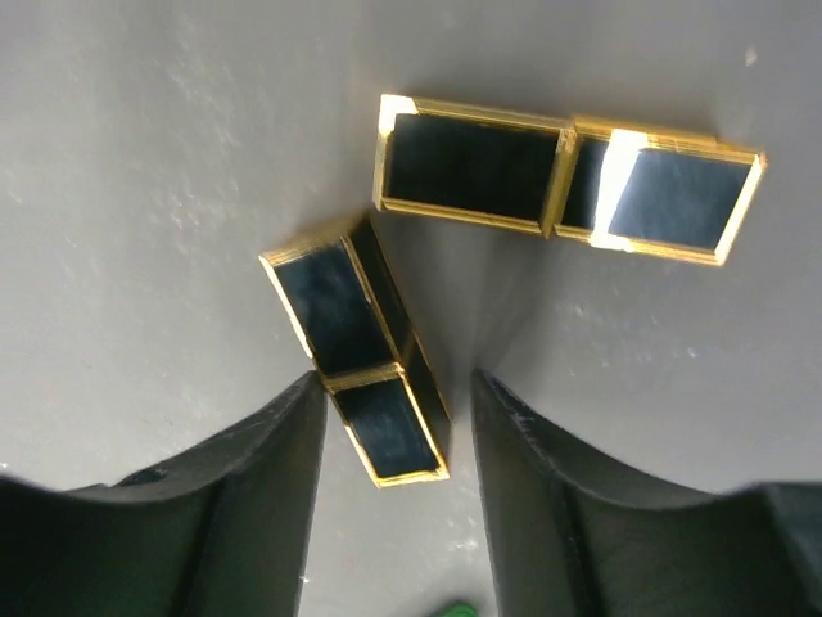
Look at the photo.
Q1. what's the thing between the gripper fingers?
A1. it looks like a small box with dark panels and gold-coloured edges, split into two sections.

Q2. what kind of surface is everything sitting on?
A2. it's a plain, smooth grey surface.

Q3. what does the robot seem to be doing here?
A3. picking up or placing a small object

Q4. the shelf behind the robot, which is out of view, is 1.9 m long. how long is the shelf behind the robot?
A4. 1.9 m

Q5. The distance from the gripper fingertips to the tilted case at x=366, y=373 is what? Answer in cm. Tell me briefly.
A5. About 2.1 cm straight-line.

